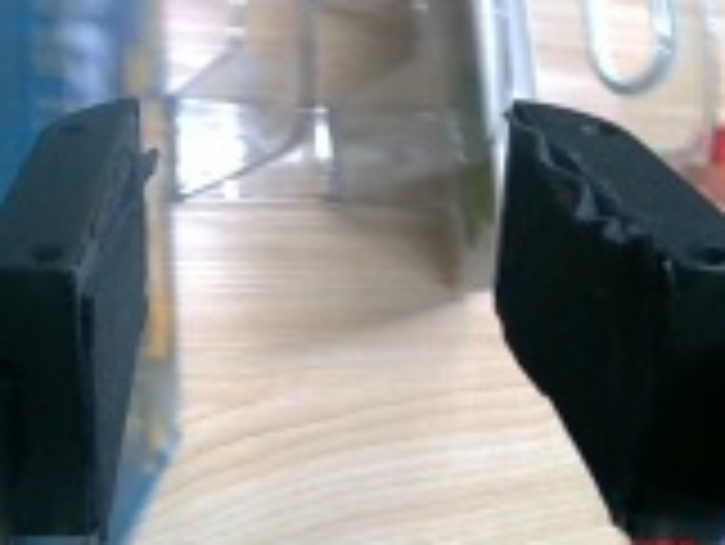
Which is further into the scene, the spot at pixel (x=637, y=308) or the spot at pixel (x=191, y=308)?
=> the spot at pixel (x=191, y=308)
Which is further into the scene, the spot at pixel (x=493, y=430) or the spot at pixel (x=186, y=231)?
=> the spot at pixel (x=493, y=430)
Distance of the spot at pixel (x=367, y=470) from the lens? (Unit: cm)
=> 45.5 cm
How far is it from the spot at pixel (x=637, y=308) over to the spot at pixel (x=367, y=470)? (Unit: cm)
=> 38.3 cm
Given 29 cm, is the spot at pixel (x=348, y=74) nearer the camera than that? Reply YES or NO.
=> NO
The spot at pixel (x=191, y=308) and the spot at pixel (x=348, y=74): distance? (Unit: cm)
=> 13.7 cm
